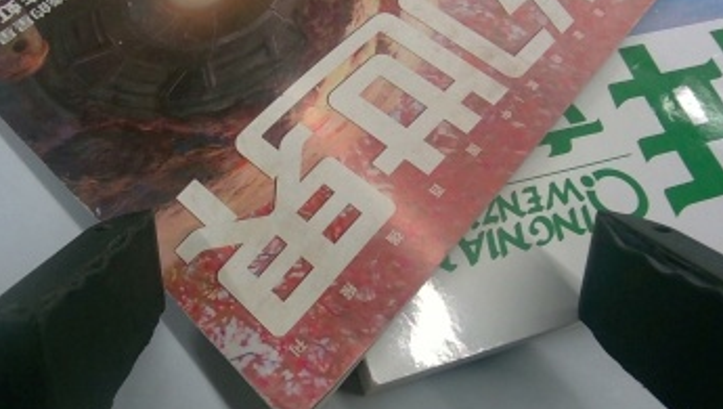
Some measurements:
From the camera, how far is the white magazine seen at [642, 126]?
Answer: About 12.8 centimeters.
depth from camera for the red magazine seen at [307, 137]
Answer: About 10.9 centimeters.
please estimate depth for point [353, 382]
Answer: About 10.3 centimeters.
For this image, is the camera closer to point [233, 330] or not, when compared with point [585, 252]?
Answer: Yes.
